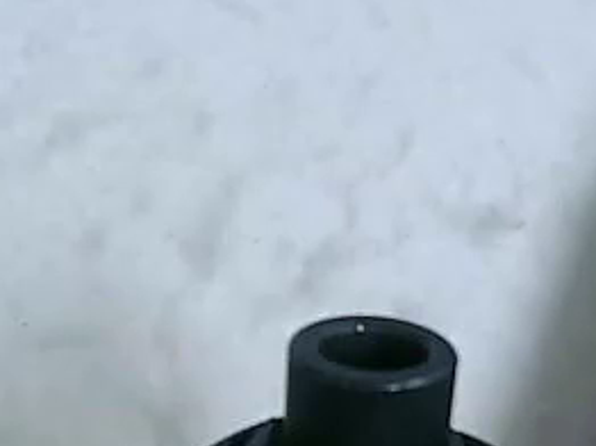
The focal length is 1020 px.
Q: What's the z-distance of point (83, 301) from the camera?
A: I'd say 221 mm.
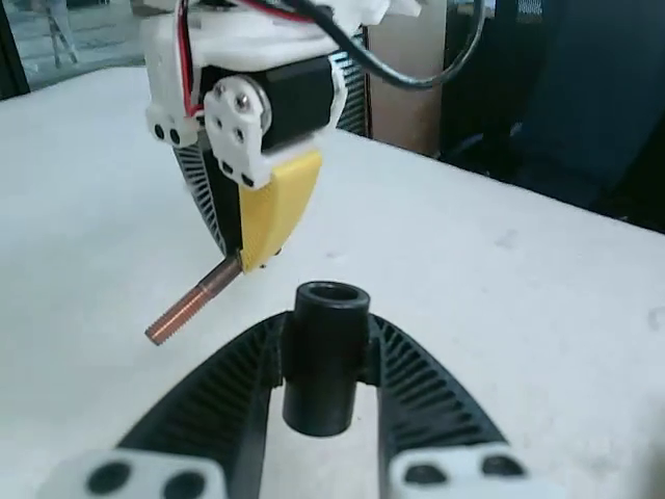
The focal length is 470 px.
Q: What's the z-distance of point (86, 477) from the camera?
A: I'd say 71 mm.
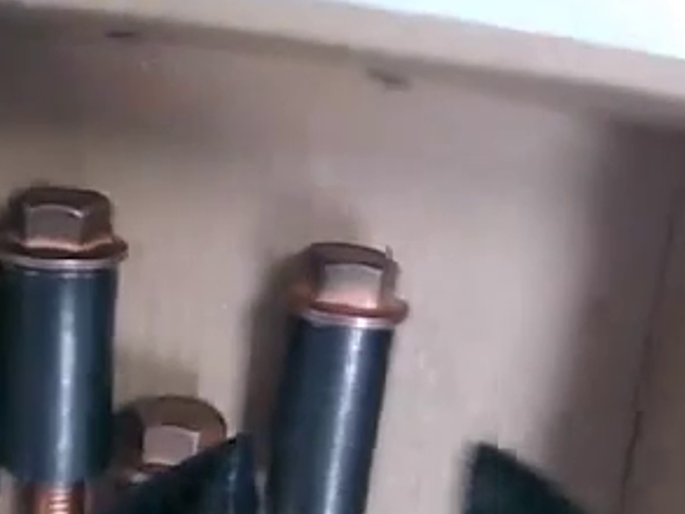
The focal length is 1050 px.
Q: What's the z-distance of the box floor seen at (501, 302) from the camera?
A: I'd say 177 mm.
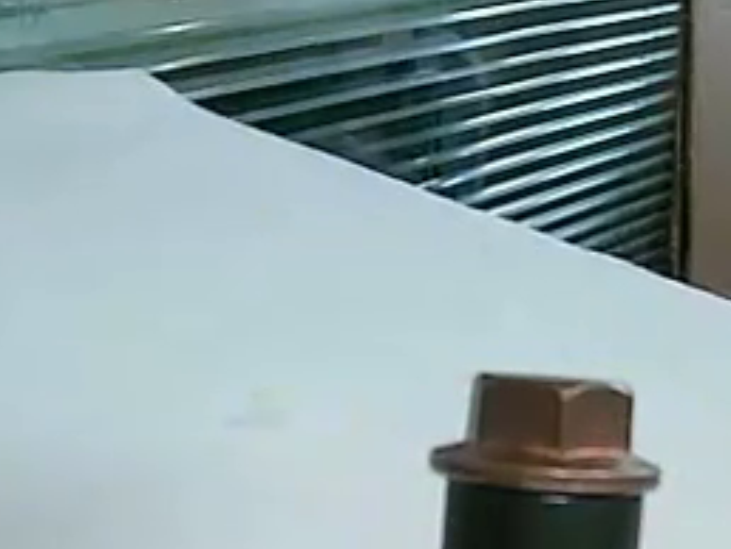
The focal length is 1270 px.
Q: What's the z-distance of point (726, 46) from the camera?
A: I'd say 1356 mm.
